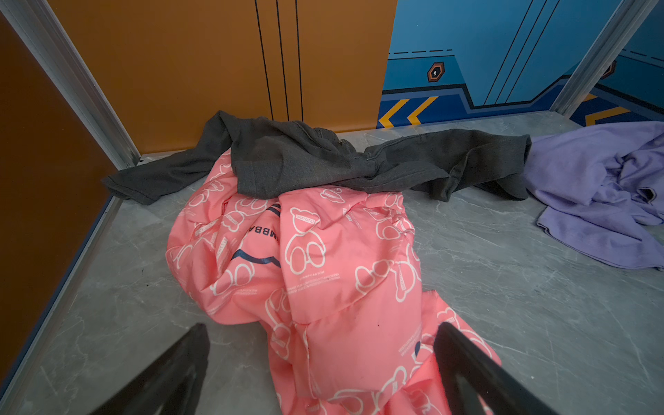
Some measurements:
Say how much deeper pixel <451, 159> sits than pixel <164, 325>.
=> ~97 millimetres
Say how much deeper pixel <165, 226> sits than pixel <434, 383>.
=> ~132 millimetres
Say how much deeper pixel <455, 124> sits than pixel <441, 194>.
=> ~266 millimetres
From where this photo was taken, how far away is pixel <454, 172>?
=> ~370 millimetres
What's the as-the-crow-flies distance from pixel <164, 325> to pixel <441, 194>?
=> ~435 millimetres
